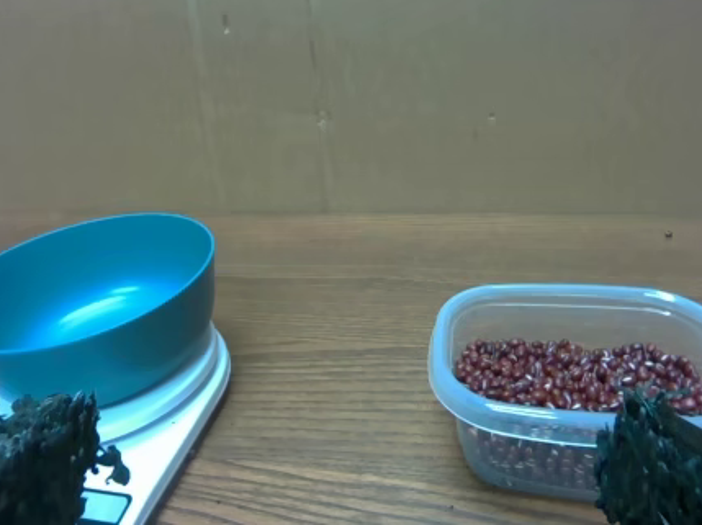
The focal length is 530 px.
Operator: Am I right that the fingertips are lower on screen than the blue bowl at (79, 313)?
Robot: Yes.
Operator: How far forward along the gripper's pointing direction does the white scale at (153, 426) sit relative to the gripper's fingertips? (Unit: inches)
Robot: 6.5 in along the approach axis.
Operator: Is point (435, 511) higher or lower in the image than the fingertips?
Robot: Point (435, 511) is lower in the image.
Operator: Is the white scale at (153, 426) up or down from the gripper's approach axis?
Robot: Move the gripper down.
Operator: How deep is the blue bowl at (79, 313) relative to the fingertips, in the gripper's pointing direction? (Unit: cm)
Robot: Roughly 26.2 cm ahead of the tips.
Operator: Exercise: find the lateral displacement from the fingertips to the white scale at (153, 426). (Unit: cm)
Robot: 12.3 cm to the left, approximately.
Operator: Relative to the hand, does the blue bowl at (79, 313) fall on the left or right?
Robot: My answer: left.
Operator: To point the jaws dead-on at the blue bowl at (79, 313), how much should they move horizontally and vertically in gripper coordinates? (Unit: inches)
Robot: Go 8.3 in to the left and 6.0 in down.
